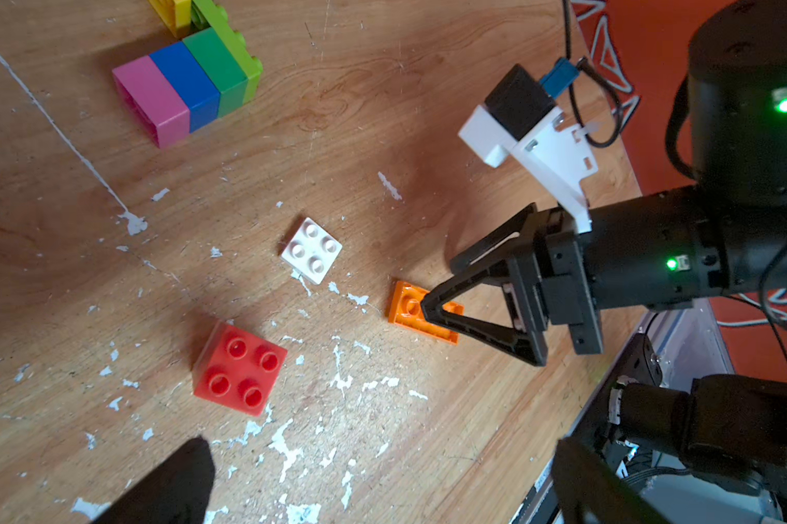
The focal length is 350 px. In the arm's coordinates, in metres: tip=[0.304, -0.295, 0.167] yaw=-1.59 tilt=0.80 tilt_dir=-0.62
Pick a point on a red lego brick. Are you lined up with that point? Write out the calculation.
Red lego brick: pixel (238, 370)
Spot straight below the gripper: (264, 378)
Offset right in the image ≈ -0.024 m
Offset up in the image ≈ 0.013 m
Image right, in the arm's axes = (cos(yaw), sin(yaw)) = (cos(-1.59), sin(-1.59)) = (-0.019, -1.000)
Image up, in the arm's axes = (-sin(yaw), cos(yaw)) = (1.000, -0.019)
Move = offset right × image right + offset up × image up = -0.024 × (-0.019, -1.000) + 0.013 × (1.000, -0.019) = (0.013, 0.024) m
Target = tip + move = (0.304, -0.295) + (0.013, 0.024) = (0.317, -0.271) m
Length of the move = √(0.013² + 0.024²) = 0.027 m
Lined up (within 0.02 m)? 0.027 ≥ 0.02, so no
